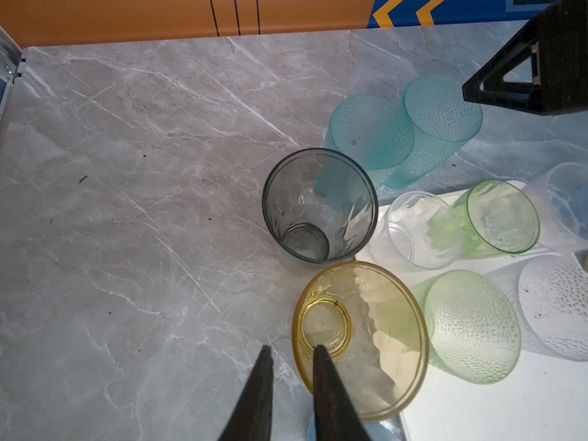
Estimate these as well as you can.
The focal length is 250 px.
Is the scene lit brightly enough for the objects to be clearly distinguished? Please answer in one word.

Yes

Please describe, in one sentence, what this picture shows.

The picture shows an overhead view of several drinking glasses in various colours, standing on and around a white surface on a grey marbled tabletop, with dark gripper parts at the edges of the frame.

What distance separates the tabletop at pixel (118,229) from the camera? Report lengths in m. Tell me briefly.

Around 0.308 m.

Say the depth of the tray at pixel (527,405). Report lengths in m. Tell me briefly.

Roughly 0.269 m from the viewpoint.

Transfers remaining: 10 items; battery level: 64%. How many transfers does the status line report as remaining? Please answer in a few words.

10 items remaining

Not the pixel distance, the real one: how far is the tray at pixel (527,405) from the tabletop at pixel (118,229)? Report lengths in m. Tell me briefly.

Just about 0.492 m.

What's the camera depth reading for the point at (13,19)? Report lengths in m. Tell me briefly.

It's 0.378 m away.

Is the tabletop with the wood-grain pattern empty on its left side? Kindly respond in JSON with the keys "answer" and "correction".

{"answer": "The left side is largely clear.", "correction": "The tabletop has a grey marbled pattern, not a wood-grain pattern."}

